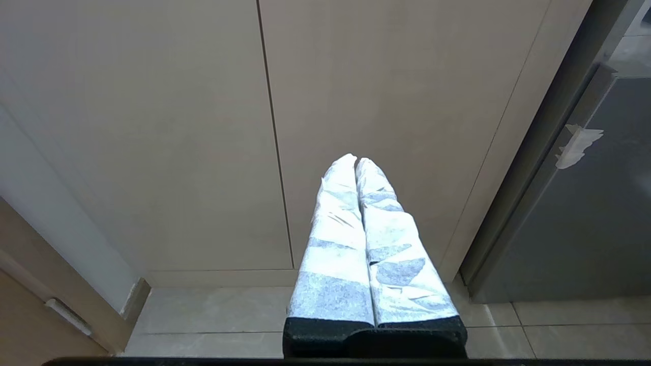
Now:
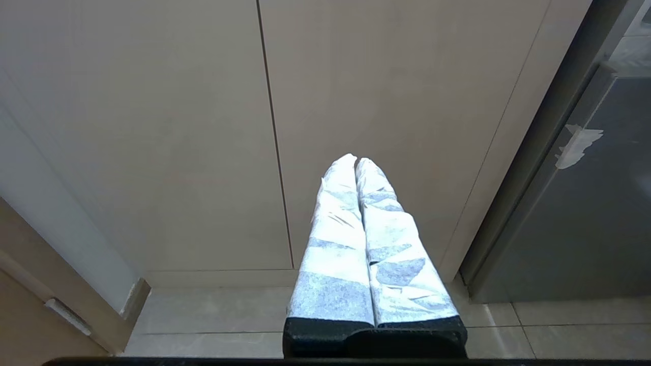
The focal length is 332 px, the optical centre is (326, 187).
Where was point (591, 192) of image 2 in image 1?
[591, 192]
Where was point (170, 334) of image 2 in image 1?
[170, 334]
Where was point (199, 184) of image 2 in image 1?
[199, 185]
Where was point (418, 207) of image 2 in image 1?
[418, 207]
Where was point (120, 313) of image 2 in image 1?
[120, 313]
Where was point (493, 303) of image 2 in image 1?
[493, 303]
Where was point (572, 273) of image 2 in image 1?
[572, 273]
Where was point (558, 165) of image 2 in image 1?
[558, 166]
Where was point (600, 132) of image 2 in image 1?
[600, 132]
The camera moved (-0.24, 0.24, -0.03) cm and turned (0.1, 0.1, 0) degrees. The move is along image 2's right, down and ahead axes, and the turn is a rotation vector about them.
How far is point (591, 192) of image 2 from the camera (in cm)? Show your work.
In image 1: (591, 192)
Lens distortion: small
With the camera's turn undone = (591, 192) rotated by (-0.1, -0.1, 0) degrees = (590, 193)
Disparity in x = 590 - 591 = -1 px, too small to triangulate
Depth ≈ 79.6 cm
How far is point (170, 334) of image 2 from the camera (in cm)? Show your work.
In image 1: (170, 334)
Lens distortion: small
With the camera's turn undone = (170, 334) rotated by (-0.1, -0.1, 0) degrees = (169, 335)
Disparity in x = 169 - 170 = -1 px, too small to triangulate
Depth ≈ 108.1 cm
